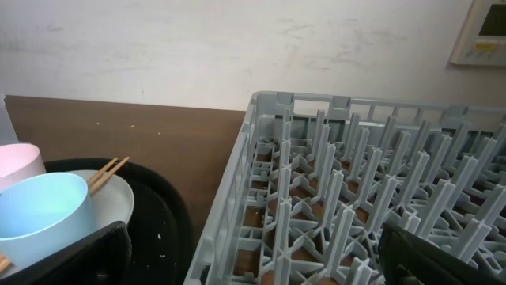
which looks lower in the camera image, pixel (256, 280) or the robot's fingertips pixel (256, 280)
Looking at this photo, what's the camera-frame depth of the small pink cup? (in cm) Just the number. 27.1
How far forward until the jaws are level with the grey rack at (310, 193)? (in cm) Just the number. 22.4
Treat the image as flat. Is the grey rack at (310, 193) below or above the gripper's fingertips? above
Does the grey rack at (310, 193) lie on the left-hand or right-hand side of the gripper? right
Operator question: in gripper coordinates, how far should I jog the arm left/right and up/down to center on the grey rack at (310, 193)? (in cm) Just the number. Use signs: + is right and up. 8.1, -14.2
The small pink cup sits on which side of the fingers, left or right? left
